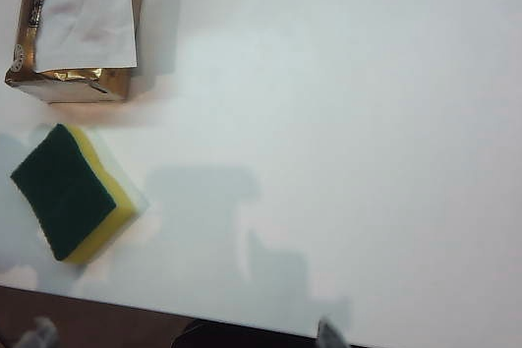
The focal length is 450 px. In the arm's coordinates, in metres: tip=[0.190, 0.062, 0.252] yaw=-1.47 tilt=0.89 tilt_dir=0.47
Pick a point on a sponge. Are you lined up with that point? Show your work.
Sponge: pixel (80, 203)
Spot straight below the gripper: (362, 292)
Offset right in the picture ≈ -0.220 m
Offset up in the picture ≈ 0.063 m
Picture right, in the arm's axes = (cos(yaw), sin(yaw)) = (cos(-1.47), sin(-1.47)) = (0.101, -0.995)
Picture up, in the arm's axes = (-sin(yaw), cos(yaw)) = (0.995, 0.101)
Move = offset right · picture right + offset up · picture up = -0.220 · (0.101, -0.995) + 0.063 · (0.995, 0.101) = (0.040, 0.225) m
New position = tip + move = (0.190, 0.062) + (0.040, 0.225) = (0.230, 0.287) m
Distance to move = √(0.040² + 0.225²) = 0.229 m
Lined up (within 0.02 m)? 0.229 ≥ 0.02, so no
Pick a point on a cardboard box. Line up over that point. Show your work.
Cardboard box: pixel (71, 85)
Spot straight below the gripper: (362, 292)
Offset right in the picture ≈ -0.224 m
Offset up in the picture ≈ 0.162 m
Picture right, in the arm's axes = (cos(yaw), sin(yaw)) = (cos(-1.47), sin(-1.47)) = (0.101, -0.995)
Picture up, in the arm's axes = (-sin(yaw), cos(yaw)) = (0.995, 0.101)
Move = offset right · picture right + offset up · picture up = -0.224 · (0.101, -0.995) + 0.162 · (0.995, 0.101) = (0.139, 0.239) m
New position = tip + move = (0.190, 0.062) + (0.139, 0.239) = (0.329, 0.301) m
Distance to move = √(0.139² + 0.239²) = 0.276 m
Lined up before the move (within 0.02 m)? 0.276 ≥ 0.02, so no
